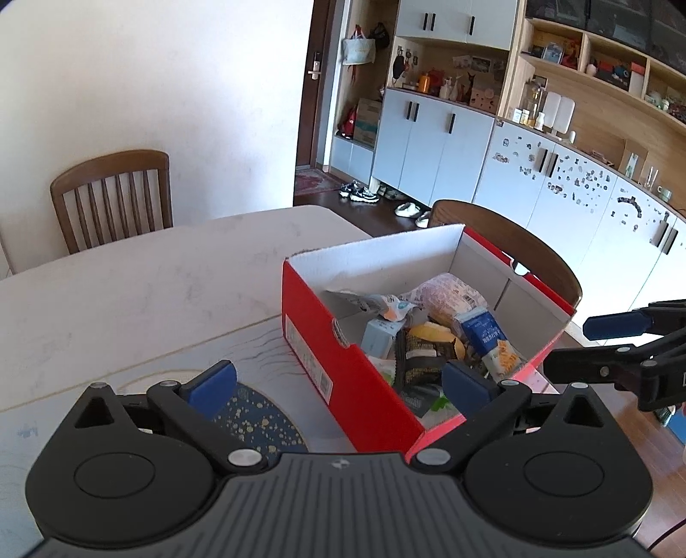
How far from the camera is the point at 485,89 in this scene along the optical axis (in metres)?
1.77

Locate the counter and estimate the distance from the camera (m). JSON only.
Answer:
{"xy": [129, 292], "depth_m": 0.390}

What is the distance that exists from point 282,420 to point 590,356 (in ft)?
0.87

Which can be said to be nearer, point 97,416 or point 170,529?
point 170,529

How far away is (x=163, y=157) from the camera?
2.934 feet

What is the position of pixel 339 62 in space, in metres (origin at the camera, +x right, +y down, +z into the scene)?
(-0.007, -2.064, 2.448)

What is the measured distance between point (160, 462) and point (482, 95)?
2411 millimetres

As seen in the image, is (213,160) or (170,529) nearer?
(170,529)

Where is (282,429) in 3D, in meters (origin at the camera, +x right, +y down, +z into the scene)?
(-0.055, 0.136, 0.281)

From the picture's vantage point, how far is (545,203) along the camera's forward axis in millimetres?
1540

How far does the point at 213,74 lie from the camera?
0.89 meters

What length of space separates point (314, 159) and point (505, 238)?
2.82m

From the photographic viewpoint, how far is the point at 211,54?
83.6 centimetres

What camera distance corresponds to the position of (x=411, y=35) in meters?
1.81

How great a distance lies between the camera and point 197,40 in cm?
77.0

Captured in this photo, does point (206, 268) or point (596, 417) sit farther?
point (206, 268)

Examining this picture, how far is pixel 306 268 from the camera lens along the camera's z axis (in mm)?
328

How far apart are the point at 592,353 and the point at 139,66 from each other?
1234mm
